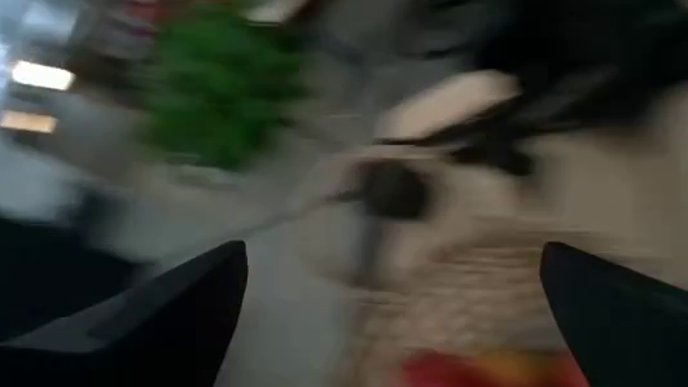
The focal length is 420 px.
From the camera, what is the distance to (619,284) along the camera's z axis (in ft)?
0.257

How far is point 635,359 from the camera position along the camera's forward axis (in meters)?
0.074

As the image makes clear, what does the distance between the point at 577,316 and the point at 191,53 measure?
0.418 metres

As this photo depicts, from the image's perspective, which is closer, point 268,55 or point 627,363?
point 627,363

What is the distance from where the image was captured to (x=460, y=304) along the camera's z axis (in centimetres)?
41.8

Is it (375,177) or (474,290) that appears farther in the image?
(375,177)

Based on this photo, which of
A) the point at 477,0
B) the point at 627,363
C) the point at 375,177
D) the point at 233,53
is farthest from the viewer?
the point at 375,177

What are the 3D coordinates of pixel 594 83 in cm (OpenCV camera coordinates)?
(18.0, -7.9, 29.2)

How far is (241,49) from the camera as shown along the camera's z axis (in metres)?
0.409

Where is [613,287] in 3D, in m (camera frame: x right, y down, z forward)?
(0.053, 0.018, 0.079)

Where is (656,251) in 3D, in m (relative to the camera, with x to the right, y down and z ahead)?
(0.298, 0.056, 0.382)

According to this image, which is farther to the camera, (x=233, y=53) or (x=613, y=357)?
(x=233, y=53)

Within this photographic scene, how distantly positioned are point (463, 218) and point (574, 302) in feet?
1.675

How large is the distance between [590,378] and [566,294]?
0.018 metres

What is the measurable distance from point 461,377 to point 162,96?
1.310ft

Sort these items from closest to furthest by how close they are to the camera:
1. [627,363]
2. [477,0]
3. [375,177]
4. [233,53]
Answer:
[627,363]
[477,0]
[233,53]
[375,177]

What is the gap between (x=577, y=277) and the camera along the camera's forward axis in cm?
9.0

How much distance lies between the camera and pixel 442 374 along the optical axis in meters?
0.364

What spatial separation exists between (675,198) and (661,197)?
12 mm

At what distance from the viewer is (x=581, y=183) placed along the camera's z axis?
472 millimetres

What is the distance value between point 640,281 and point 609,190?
43.2 centimetres

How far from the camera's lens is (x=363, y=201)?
665 millimetres

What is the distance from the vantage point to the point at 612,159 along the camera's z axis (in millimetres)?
455
